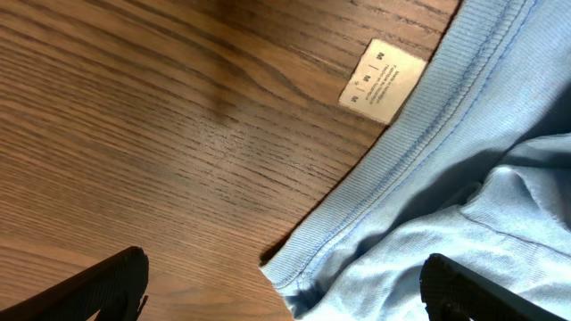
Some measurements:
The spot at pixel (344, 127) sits 11.8 cm from the camera.
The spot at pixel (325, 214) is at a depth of 14.5 cm.
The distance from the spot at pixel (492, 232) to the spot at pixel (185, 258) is 16.3 cm.
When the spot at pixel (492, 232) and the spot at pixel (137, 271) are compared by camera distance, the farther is the spot at pixel (492, 232).
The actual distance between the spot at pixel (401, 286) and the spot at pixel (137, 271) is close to 13.9 cm.
